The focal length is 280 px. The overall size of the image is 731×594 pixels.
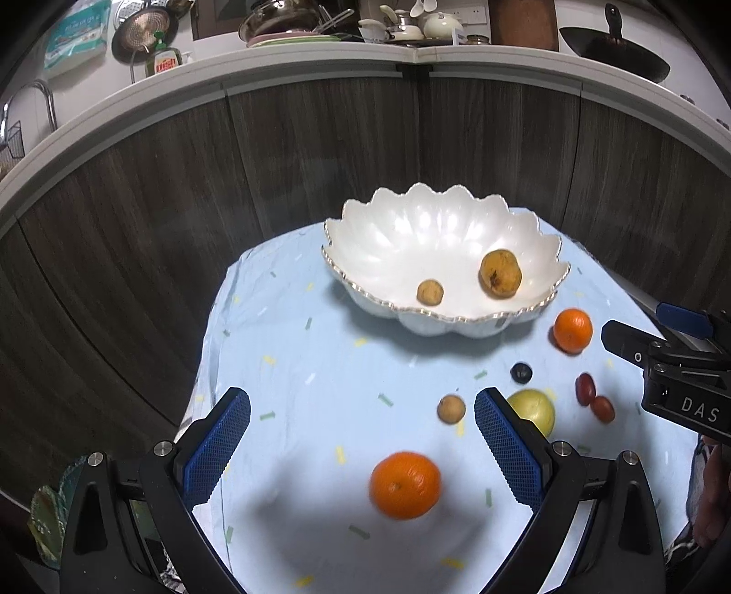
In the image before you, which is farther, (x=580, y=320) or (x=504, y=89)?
(x=504, y=89)

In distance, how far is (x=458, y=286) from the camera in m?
0.313

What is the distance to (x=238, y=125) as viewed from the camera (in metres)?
0.343

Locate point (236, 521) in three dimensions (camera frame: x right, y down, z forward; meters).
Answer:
(-0.094, 0.157, 0.149)

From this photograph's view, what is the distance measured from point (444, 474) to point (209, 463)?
0.167m

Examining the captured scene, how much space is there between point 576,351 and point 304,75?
1.861 ft

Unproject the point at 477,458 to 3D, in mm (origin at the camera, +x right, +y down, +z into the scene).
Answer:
(87, 112, 178)

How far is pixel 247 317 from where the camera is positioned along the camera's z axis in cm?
30.7

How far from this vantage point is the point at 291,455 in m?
0.193

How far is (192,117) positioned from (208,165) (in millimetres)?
88

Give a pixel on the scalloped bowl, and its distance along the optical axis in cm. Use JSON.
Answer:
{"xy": [398, 229], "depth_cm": 38.8}

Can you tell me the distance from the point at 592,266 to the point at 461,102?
0.424 meters

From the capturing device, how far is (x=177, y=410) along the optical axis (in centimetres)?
52.0

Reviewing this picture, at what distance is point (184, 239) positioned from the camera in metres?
0.386

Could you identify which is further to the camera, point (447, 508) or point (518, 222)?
point (518, 222)

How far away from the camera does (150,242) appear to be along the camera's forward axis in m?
0.343

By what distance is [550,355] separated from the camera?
0.234m

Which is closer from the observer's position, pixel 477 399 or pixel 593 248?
pixel 477 399
